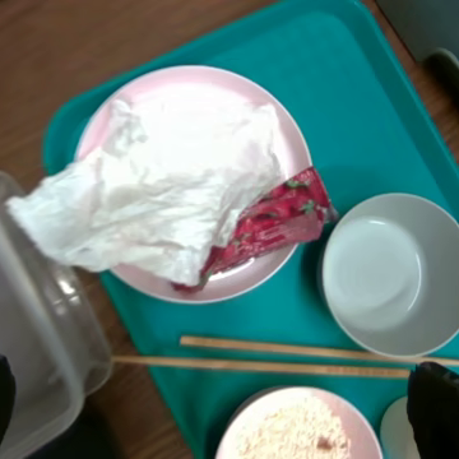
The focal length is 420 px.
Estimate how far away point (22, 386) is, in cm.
30.8
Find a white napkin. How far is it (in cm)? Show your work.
Pixel: (142, 204)
Edges: (77, 266), (248, 103)
Size in the image = √((248 − 77)² + (266 − 103)²) = 236 px
Physical size ≈ 18.5 cm
Depth = focal length × physical size ÷ size in the image = 420 × 18.5 ÷ 236 = 32.9 cm
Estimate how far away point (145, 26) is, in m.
0.355
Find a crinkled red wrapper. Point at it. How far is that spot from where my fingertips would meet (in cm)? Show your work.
Where the fingertips would meet: at (208, 377), depth ≈ 9.5 cm
Crinkled red wrapper: at (286, 217), depth ≈ 30.0 cm
Forward = object depth − fingertip depth = 30.0 − 9.5 = 20.5 cm
Right of the fingertips ≈ 5.4 cm
Down from the fingertips ≈ -4.3 cm
Distance = √(forward² + right² + down²) = √(20.5² + 5.4² + (-4.3)²) = 21.6 cm
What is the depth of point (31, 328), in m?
0.315
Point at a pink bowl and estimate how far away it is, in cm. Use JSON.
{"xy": [218, 83], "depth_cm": 33.1}
